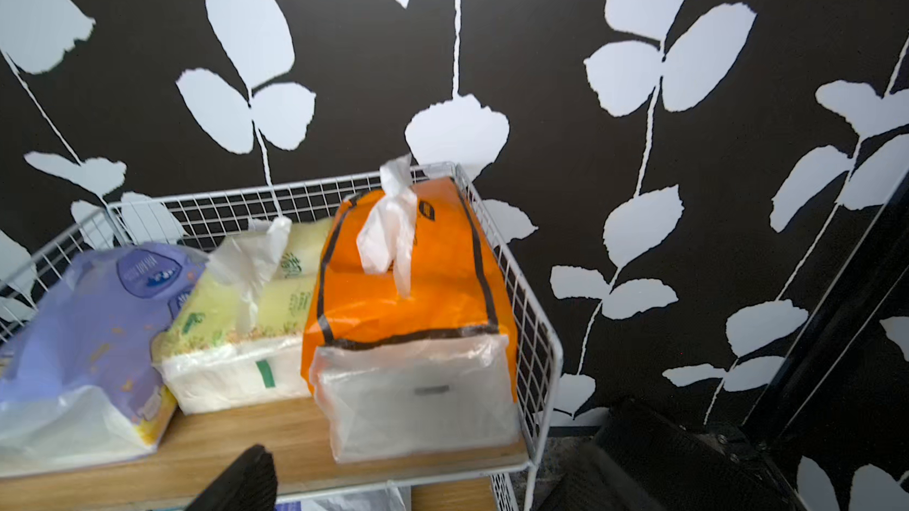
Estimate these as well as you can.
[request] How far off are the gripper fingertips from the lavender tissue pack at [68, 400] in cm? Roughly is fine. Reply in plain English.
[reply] Distance from the fingertips to the lavender tissue pack at [68, 400]: 17 centimetres.
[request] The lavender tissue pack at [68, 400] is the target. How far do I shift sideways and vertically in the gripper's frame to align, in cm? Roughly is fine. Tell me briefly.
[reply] Move 15 centimetres to the left and 4 centimetres down.
